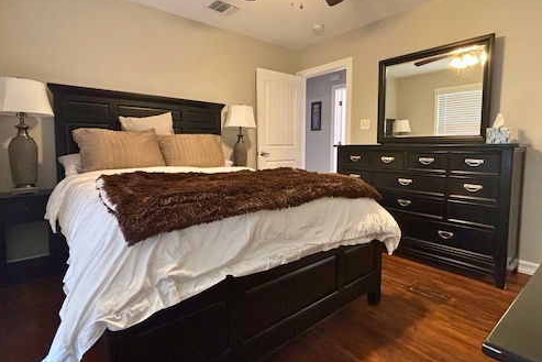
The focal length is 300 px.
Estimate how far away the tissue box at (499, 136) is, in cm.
235.4
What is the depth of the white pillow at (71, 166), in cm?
245.7
